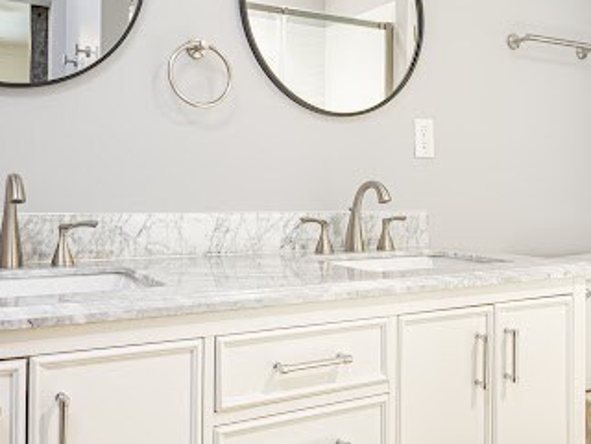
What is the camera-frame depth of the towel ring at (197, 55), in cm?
164.0
